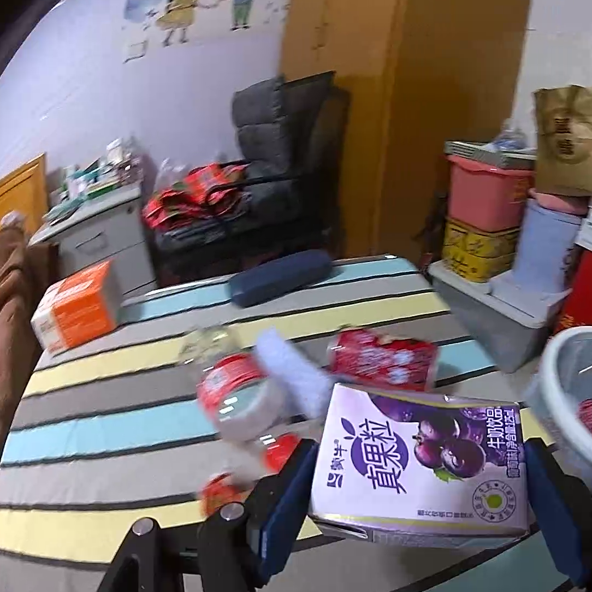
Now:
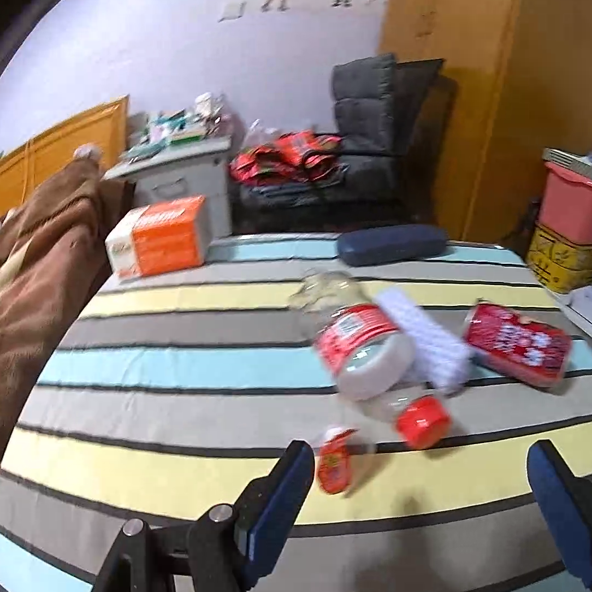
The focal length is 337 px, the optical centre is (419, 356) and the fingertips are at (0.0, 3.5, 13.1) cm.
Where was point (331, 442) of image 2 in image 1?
[210, 486]
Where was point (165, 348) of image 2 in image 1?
[93, 416]
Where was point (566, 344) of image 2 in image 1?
[431, 356]
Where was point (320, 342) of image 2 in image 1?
[200, 396]
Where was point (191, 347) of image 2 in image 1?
[112, 412]
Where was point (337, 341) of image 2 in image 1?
[208, 395]
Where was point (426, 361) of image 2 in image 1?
[297, 396]
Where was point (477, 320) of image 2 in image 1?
[340, 347]
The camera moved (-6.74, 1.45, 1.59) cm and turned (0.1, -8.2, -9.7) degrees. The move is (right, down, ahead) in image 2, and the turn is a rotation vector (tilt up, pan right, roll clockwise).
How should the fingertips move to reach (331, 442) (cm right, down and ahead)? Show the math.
Same point in image 1: (210, 486)
Lens distortion: too large to triangulate
Depth by eye ≈ 15.9 cm
Right of the camera ≈ -4.4 cm
Down from the camera ≈ 4.3 cm
From the fingertips = (right, down, depth) - fingertips = (-4.4, 4.3, 15.9) - (0.0, 3.5, 13.1) = (-4.4, 0.8, 2.8) cm
If I closed now, would that point be between the fingertips? no
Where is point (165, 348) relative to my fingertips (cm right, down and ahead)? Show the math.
Same point in image 1: (93, 416)
Lens distortion: too large to triangulate
Depth by eye ≈ 23.1 cm
Right of the camera ≈ -22.0 cm
Down from the camera ≈ -0.7 cm
From the fingertips = (right, down, depth) - fingertips = (-22.0, -0.7, 23.1) - (0.0, 3.5, 13.1) = (-22.0, -4.2, 10.0) cm
If I closed now, would that point be between the fingertips? no
